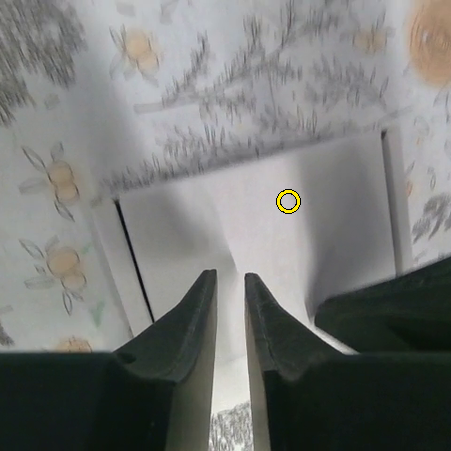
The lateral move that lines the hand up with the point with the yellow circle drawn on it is 23 millimeters right.
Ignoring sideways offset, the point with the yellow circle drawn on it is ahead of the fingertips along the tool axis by 38 millimeters.
